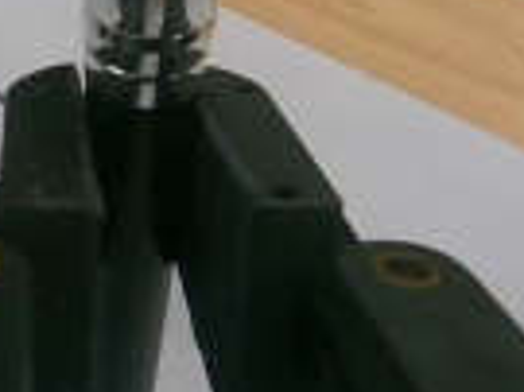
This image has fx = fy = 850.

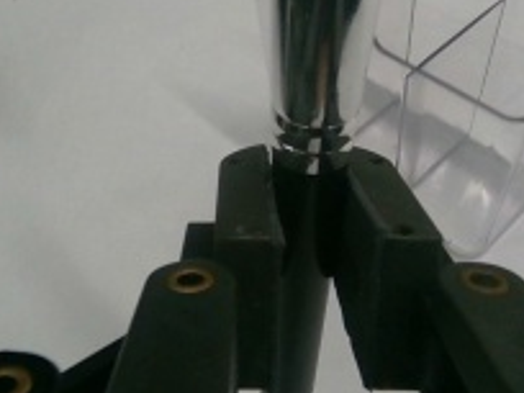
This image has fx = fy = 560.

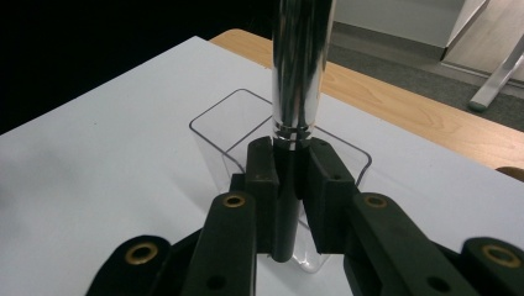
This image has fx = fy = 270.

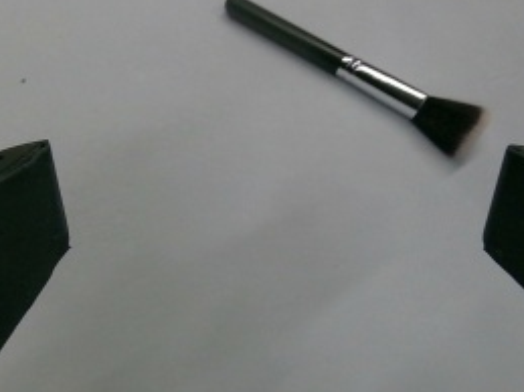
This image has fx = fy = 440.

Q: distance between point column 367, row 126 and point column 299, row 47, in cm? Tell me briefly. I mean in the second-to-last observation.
approx 28.3 cm
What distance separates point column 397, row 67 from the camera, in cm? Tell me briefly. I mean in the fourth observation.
I'd say 24.3 cm.
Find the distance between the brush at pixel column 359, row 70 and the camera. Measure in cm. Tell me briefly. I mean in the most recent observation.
Close to 22.8 cm.
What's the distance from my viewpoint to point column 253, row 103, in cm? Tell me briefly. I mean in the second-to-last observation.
Roughly 23.5 cm from the viewpoint.
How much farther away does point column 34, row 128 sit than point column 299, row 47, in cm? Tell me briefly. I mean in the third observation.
By about 32.5 cm.
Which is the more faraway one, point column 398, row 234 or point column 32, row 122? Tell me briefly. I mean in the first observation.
The farther one is point column 398, row 234.
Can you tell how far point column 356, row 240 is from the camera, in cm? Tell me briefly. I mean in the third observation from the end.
About 8.9 cm from the camera.
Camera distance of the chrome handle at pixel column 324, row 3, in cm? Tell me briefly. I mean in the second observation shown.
About 7.4 cm.
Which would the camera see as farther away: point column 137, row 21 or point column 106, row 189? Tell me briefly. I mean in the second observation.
The more distant is point column 137, row 21.
